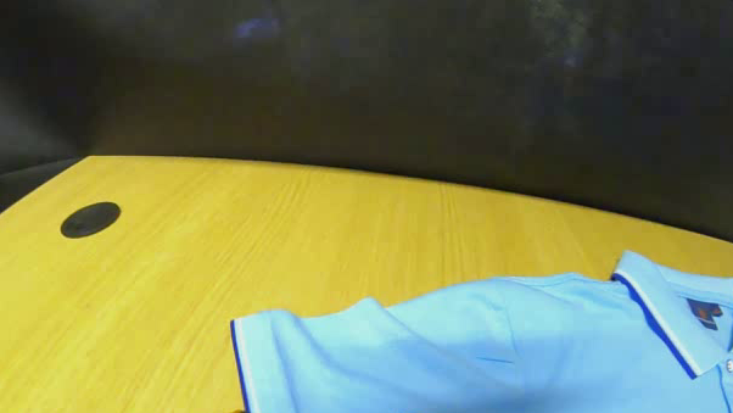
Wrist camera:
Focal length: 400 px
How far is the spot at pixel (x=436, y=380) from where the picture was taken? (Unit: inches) 5.6in or so.
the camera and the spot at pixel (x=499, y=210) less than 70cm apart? Yes
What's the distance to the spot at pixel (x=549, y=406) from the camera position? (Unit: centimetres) Looks like 13.2cm.
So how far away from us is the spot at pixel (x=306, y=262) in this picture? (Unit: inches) About 8.1in.
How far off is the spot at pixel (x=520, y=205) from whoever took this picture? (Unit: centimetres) Roughly 29.0cm.
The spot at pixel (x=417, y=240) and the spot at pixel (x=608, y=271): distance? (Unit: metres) roughly 0.134m
